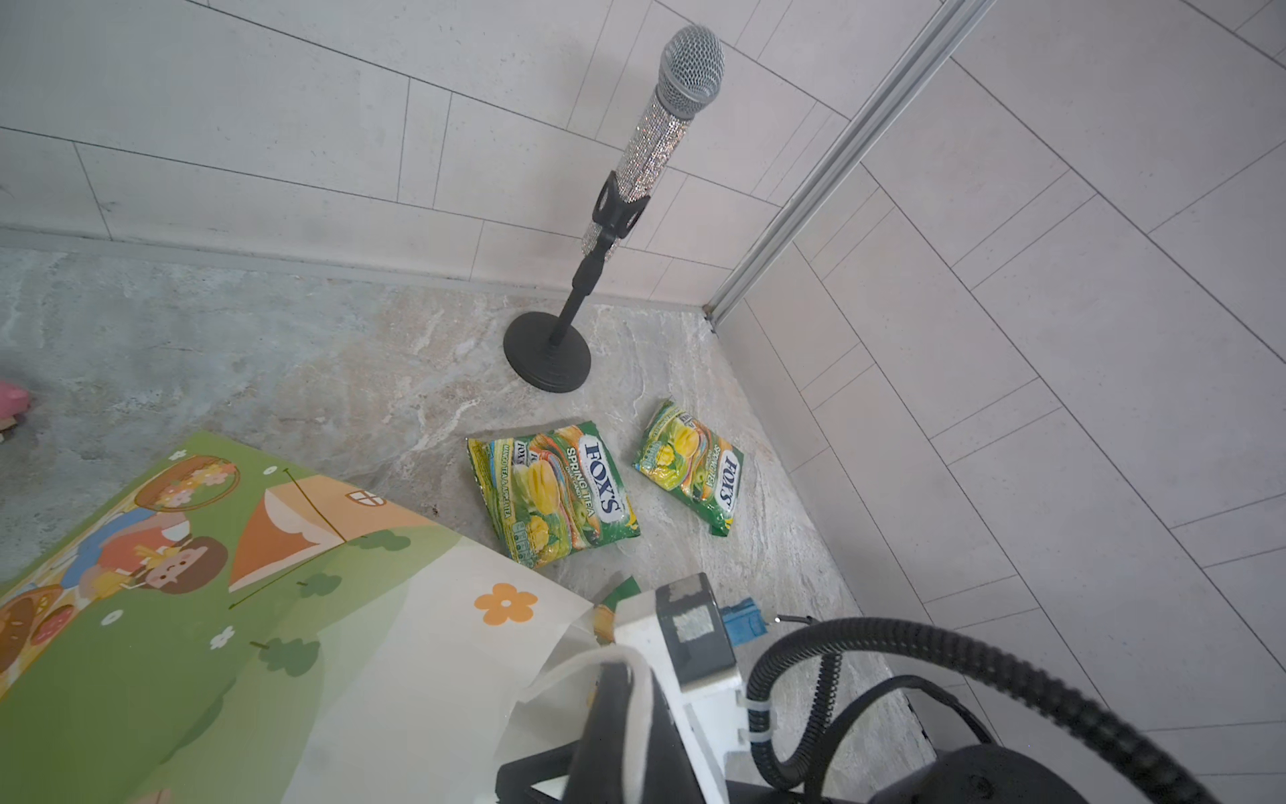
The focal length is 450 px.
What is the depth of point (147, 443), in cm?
32.9
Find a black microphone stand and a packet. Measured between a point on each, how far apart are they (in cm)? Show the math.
Black microphone stand: pixel (546, 350), depth: about 55.1 cm
Packet: pixel (551, 487), depth: about 44.6 cm
Gap in the image plane: about 14.5 cm
Depth gap = 55.1 - 44.6 = 10.5 cm
Distance = sqrt(gap in the image plane^2 + depth gap^2) = sqrt(14.5^2 + 10.5^2) = 17.9 cm
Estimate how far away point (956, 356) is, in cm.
56.6
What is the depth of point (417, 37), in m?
0.375
